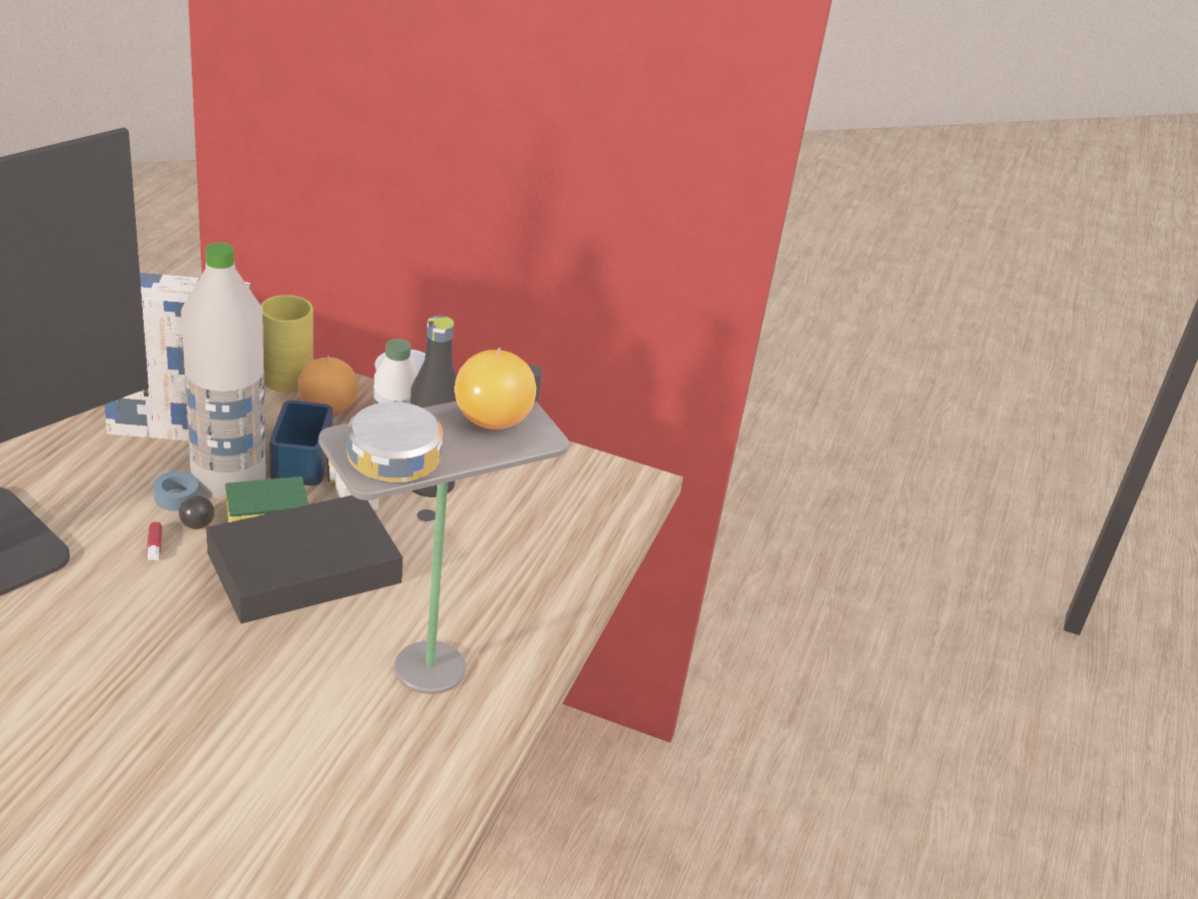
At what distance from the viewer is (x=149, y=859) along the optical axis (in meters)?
1.297

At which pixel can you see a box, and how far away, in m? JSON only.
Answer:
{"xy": [302, 556], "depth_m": 1.589}

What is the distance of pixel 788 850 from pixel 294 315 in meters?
1.195

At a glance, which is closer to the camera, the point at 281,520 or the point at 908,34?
the point at 281,520

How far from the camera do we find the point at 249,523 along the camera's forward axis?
1.622 metres

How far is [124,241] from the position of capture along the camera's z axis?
1.532 metres

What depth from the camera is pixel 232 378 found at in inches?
63.65

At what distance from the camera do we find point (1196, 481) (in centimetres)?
339.6

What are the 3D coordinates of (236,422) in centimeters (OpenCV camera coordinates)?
(-41.5, -3.1, 165.3)

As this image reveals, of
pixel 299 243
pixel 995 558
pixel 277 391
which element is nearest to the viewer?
pixel 277 391

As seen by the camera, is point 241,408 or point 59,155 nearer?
point 59,155

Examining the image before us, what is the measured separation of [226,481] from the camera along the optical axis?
169.9 centimetres

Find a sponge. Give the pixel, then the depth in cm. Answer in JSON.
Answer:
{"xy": [264, 496], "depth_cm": 167.4}

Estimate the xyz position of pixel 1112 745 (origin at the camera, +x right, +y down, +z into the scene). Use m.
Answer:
(0.945, 0.545, 2.660)

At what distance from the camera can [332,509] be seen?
1659mm

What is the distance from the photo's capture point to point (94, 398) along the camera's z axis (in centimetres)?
160.5

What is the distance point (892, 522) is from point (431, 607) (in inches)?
72.50

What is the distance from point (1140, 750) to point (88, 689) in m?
1.958

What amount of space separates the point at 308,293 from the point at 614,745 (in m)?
0.932
